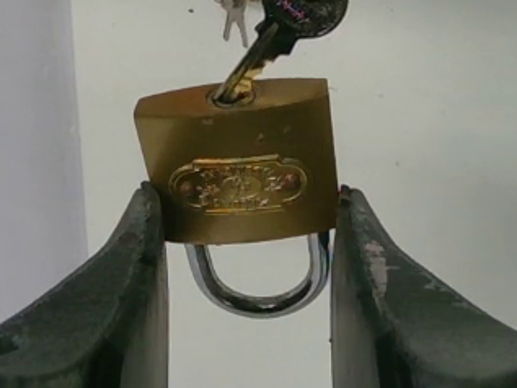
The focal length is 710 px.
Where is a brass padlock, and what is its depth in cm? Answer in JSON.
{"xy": [238, 160], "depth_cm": 13.1}
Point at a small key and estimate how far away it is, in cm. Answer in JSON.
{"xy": [300, 15], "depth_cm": 12.2}
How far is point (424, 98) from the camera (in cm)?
42.3
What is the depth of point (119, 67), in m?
0.688
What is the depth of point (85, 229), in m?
0.800
